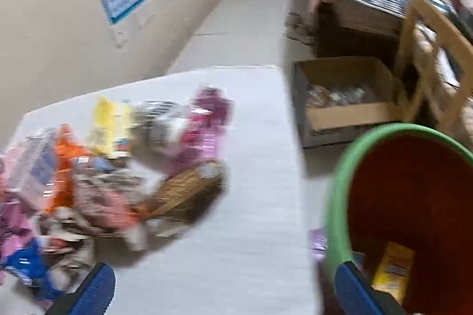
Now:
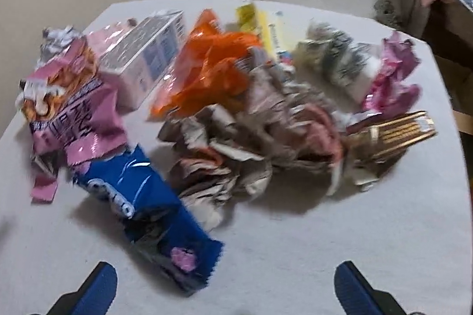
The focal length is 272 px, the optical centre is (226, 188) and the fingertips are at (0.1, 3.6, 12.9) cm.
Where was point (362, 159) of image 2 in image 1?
[156, 217]
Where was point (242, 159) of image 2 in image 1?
[74, 240]
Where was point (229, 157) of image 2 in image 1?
[66, 241]
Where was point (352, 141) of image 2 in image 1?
[145, 207]
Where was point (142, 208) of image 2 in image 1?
[32, 279]
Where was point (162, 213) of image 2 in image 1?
[40, 281]
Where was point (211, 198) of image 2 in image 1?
[65, 267]
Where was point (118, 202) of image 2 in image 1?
[22, 278]
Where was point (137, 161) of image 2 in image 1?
[30, 250]
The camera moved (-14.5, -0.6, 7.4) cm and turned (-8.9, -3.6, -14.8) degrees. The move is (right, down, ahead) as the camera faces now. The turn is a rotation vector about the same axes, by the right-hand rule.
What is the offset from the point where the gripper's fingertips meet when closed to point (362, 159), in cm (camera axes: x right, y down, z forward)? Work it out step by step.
Match in image 1: (156, 217)
Lens distortion: too large to triangulate
Estimated depth ~ 16.6 cm
Right of the camera ~ 9.2 cm
Down from the camera ~ -2.0 cm
From the fingertips = (right, down, depth) - fingertips = (9.2, -2.0, 16.6) - (0.1, 3.6, 12.9) = (9.1, -5.6, 3.7) cm
Is that point where the fingertips would close? no
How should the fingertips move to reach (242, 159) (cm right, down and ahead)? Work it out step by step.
Match in image 1: (74, 240)
Lens distortion: too large to triangulate
Estimated depth ~ 16.5 cm
Right of the camera = (x - centre x) * depth / focal length = (242 - 226) * 16.5 / 272 = 1.0 cm
Down from the camera = (y - centre y) * depth / focal length = (159 - 188) * 16.5 / 272 = -1.8 cm
From the fingertips = (right, down, depth) - fingertips = (1.0, -1.8, 16.5) - (0.1, 3.6, 12.9) = (0.9, -5.4, 3.6) cm
Is that point where the fingertips would close? no
